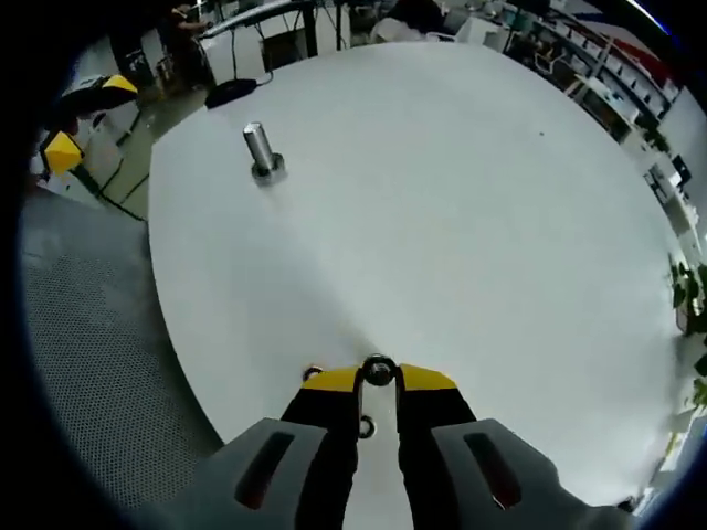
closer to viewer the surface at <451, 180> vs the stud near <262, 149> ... the stud near <262, 149>
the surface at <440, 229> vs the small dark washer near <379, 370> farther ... the surface at <440, 229>
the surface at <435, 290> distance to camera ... 7.0in
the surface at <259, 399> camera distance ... 5.6in
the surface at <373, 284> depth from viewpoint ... 7.1in
